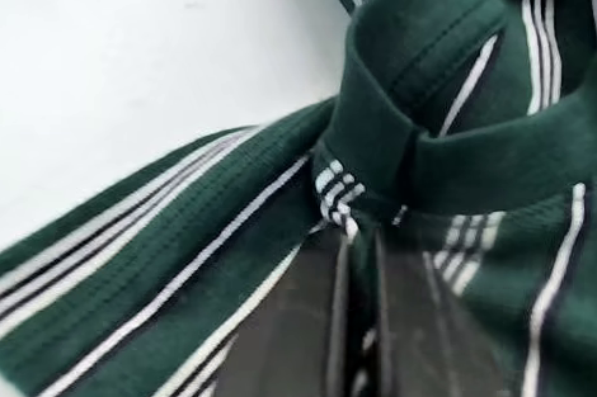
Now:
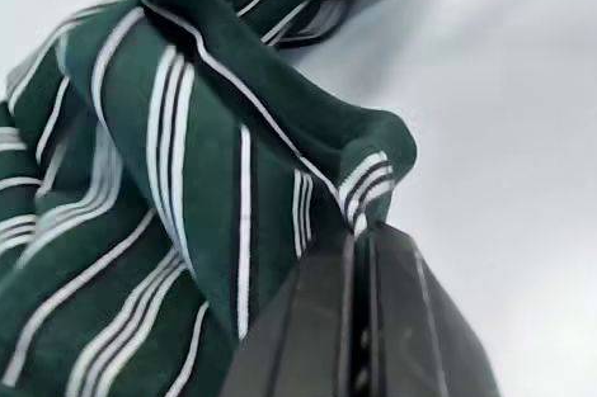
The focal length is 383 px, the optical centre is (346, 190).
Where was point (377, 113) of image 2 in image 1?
moved
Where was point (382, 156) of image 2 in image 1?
moved
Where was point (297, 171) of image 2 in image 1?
moved
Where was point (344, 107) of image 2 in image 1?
moved
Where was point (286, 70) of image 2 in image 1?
moved
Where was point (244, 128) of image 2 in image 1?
moved
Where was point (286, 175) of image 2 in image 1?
moved
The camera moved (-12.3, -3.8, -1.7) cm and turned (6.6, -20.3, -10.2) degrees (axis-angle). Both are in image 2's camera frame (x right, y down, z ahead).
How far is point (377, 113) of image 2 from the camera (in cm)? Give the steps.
Match in image 1: it moved, so can't triangulate
Estimated depth ≈ 11.1 cm
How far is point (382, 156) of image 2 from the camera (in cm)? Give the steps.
Match in image 1: it moved, so can't triangulate
Estimated depth ≈ 9.5 cm
